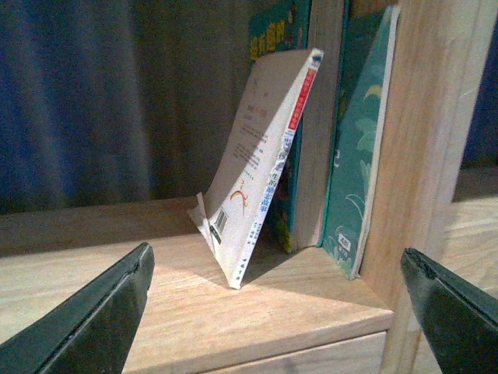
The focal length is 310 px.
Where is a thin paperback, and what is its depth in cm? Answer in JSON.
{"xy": [264, 172], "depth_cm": 25.5}
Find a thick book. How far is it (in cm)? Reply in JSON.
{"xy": [319, 133], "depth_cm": 28.8}
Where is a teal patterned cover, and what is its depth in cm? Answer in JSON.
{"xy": [359, 156], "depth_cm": 25.9}
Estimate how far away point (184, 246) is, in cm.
34.5
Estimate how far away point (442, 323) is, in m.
0.083
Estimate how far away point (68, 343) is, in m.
0.062
